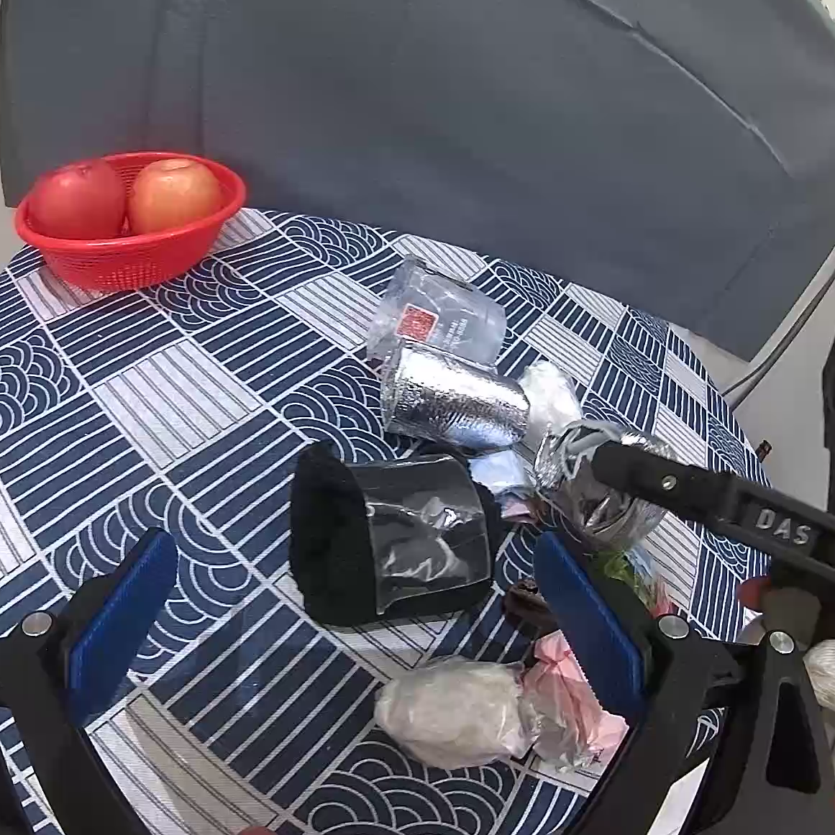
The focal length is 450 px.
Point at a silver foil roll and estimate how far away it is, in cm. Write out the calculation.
Position in the image: (434, 394)
Opposite edges: (446, 440), (462, 360)
Size in pixels = sqrt((462 - 446)**2 + (440 - 360)**2) = 82 px
True size ~ 4.5 cm
Depth = focal length * true size / size in pixels = 450 * 4.5 / 82 = 24.7 cm
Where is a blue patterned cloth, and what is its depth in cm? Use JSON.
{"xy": [75, 420], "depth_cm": 20.7}
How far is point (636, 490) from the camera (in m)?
0.15
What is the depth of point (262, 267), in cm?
33.8
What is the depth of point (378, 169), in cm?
36.9
